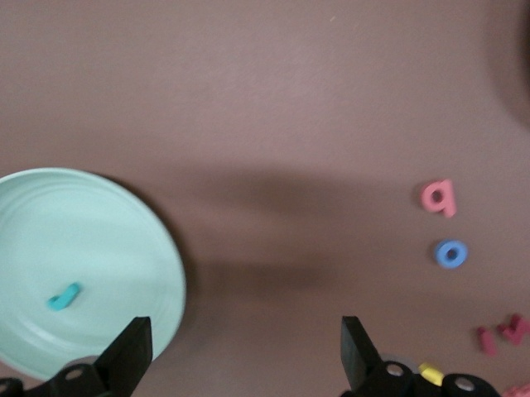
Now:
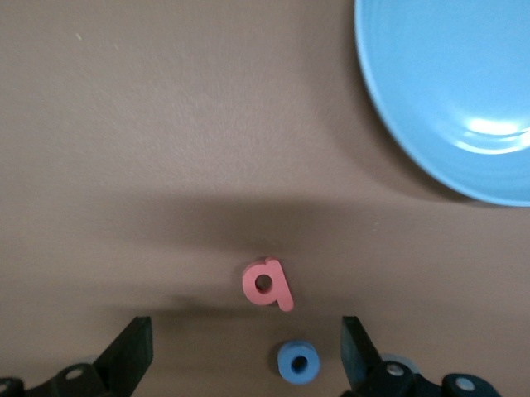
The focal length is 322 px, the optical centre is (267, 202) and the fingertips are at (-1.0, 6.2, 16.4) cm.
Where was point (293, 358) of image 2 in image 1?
[448, 249]
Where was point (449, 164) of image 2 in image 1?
out of view
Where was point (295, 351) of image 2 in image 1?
[450, 244]
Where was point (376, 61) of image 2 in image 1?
out of view
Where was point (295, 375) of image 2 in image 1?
[448, 261]
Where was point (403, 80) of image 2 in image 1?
out of view
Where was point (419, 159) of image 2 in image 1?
out of view
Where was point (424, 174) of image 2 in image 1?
out of view
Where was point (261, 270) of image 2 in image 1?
[437, 186]
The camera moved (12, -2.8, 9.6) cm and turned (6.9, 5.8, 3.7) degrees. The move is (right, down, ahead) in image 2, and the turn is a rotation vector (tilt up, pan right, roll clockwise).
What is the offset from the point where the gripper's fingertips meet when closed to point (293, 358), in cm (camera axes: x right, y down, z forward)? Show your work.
Match in image 1: (448, 249)
Lens distortion: small
Without the rotation = (448, 249) rotated by (-6.9, -5.8, -3.7) degrees = (414, 276)
Disparity in x = 414 − 293 = 121 px
Pixels from centre = 414 − 267 = 147 px
Depth = (focal length × move right − pixels from centre × move ahead) ÷ disparity = (322 × 12 − 147 × 9.6) ÷ 121 = (3864 − 1411.2) ÷ 121 = 2452.8 ÷ 121 = 20.3 cm
Right of the camera = (x − centre x) × depth ÷ focal length = (293 − 267) × 20.3 ÷ 322 = 1.6 cm
Down from the camera = (y − centre y) × depth ÷ focal length = (358 − 202) × 20.3 ÷ 322 = 9.8 cm
Offset = (right, down, depth) − fingertips = (1.6, 9.8, 20.3) − (-1.0, 6.2, 16.4) = (2.6, 3.6, 3.9) cm
Between the fingers? no
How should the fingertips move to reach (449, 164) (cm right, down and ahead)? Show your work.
Match in image 1: out of view, so can't triangulate
Estimated depth ≈ 18.0 cm
Right of the camera = (x − centre x) × depth ÷ focal length = (449 − 267) × 18.0 ÷ 322 = 10.2 cm
Down from the camera = (y − centre y) × depth ÷ focal length = (164 − 202) × 18.0 ÷ 322 = -2.1 cm
Offset = (right, down, depth) − fingertips = (10.2, -2.1, 18.0) − (-1.0, 6.2, 16.4) = (11.2, -8.3, 1.6) cm
Between the fingers? no
